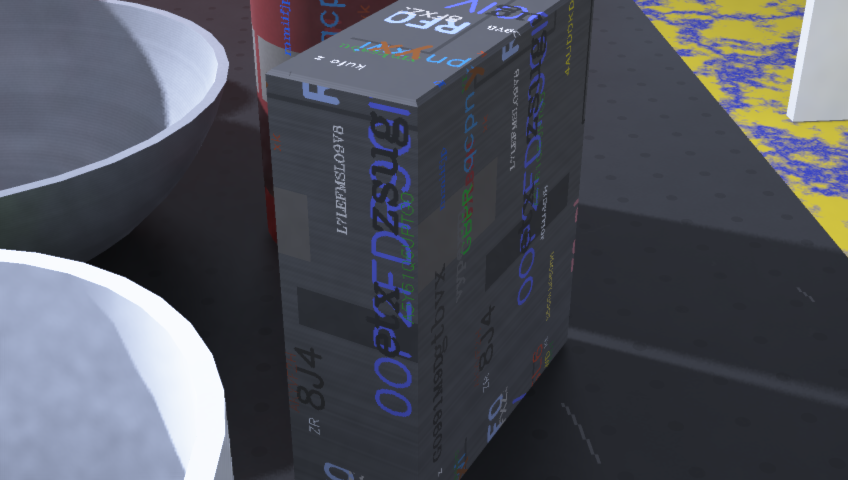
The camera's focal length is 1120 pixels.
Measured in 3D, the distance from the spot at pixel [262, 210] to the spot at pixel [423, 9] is 135 mm.
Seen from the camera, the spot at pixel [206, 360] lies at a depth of 130 mm.
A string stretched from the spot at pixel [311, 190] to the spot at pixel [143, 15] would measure 180 mm.
